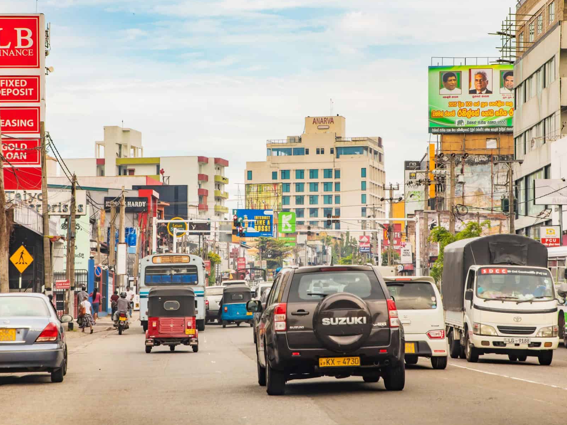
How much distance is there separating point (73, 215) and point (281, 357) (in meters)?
32.5

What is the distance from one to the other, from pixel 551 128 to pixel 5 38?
4027 centimetres

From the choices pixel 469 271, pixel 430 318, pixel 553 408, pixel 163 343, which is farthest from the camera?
pixel 163 343

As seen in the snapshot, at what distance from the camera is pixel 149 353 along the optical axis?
28.3 metres

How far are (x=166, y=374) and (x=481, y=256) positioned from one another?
33.7ft

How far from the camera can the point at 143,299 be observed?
4040 cm

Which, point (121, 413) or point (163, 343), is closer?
point (121, 413)

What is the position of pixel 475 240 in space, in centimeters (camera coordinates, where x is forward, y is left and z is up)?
(2554, -531, -78)

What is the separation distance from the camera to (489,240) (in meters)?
25.6

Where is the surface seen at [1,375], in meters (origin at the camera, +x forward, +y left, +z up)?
(19.04, 5.80, -3.36)

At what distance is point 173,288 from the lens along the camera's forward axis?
30670 mm

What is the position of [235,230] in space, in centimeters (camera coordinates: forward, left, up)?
(6556, 342, -128)

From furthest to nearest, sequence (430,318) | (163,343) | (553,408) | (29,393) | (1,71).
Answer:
(1,71) > (163,343) > (430,318) > (29,393) > (553,408)

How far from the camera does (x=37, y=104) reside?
39.1 m

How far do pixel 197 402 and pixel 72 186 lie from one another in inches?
1269

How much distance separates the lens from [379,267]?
2483 cm

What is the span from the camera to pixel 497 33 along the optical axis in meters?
79.6

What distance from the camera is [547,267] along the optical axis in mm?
26526

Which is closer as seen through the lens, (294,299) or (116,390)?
(294,299)

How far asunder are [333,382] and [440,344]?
401 centimetres

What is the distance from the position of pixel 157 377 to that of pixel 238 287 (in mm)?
27051

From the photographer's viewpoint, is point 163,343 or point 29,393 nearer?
point 29,393

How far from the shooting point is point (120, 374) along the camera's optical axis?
63.9ft
